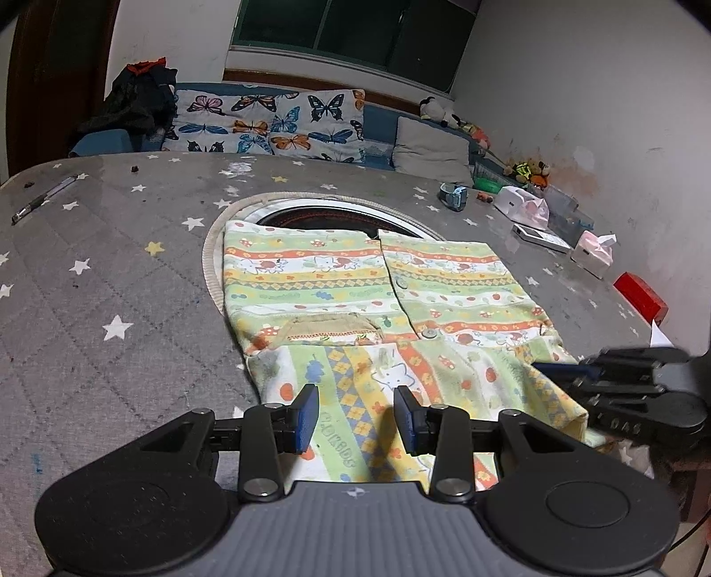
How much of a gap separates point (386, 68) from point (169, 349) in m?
3.09

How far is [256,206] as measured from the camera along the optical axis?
37.1 cm

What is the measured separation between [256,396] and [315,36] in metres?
2.92

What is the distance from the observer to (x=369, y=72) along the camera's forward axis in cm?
217.1

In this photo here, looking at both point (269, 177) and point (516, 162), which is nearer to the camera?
point (269, 177)

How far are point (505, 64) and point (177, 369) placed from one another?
3069mm

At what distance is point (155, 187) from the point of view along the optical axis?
0.35 meters

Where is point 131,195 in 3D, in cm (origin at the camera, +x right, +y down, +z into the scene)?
(-28.4, -14.7, 32.5)

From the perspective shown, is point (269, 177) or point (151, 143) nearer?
point (269, 177)

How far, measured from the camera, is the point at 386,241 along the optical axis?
1.243 ft

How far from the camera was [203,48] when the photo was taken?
1.32m

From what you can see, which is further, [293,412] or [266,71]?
[266,71]

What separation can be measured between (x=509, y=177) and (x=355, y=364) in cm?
234.9

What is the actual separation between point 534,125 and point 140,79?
2.55 meters

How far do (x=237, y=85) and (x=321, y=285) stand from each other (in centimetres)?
187.6

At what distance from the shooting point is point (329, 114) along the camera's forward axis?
5.539ft

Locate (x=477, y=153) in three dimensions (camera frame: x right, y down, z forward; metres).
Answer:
(0.925, -1.230, 2.229)

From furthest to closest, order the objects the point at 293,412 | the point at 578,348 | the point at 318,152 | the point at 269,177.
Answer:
the point at 318,152 → the point at 269,177 → the point at 578,348 → the point at 293,412

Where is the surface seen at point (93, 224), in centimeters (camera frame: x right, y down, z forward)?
(-28.5, -9.4, 26.1)

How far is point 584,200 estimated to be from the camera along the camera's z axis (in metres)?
1.65

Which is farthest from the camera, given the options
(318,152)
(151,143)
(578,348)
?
(318,152)

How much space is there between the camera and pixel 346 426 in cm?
16.7

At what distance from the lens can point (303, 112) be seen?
1626 millimetres
